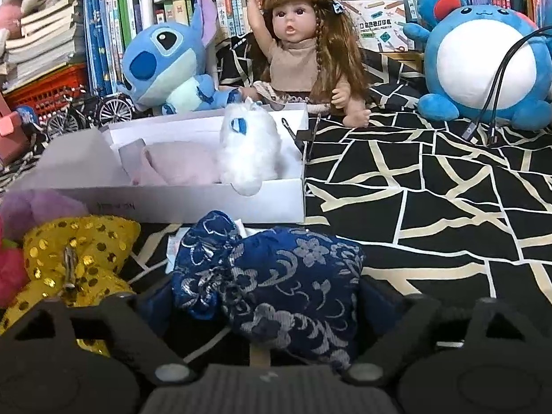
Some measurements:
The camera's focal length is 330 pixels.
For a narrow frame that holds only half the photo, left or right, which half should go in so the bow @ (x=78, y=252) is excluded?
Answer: Right.
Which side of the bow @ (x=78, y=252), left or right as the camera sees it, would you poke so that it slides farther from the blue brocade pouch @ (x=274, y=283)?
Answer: Right.
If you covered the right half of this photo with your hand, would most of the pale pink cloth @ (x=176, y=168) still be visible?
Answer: Yes.
